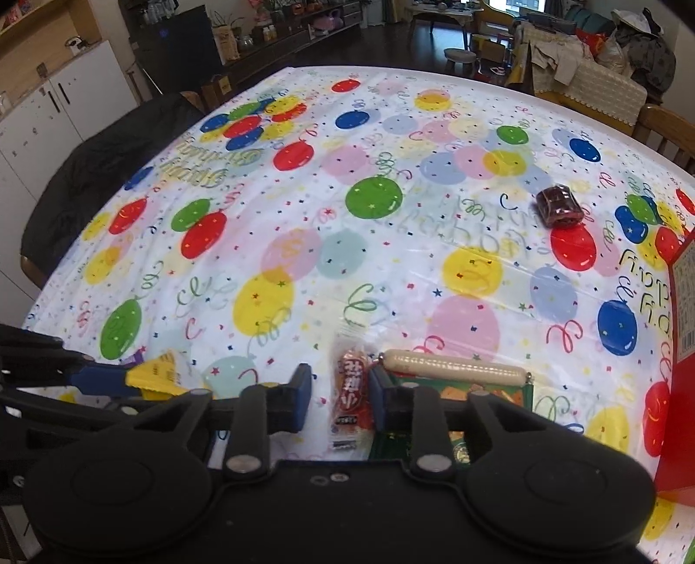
Relative to the camera, the spot at (177, 154) is deeper than the spot at (160, 373) by 194 mm.
Between the spot at (555, 336) and the spot at (554, 230), the nearer to the camera turns out to be the spot at (555, 336).
Out of the spot at (394, 218) and the spot at (337, 309), the one further from the camera is the spot at (394, 218).
The spot at (431, 372) is at a depth of 162 mm.
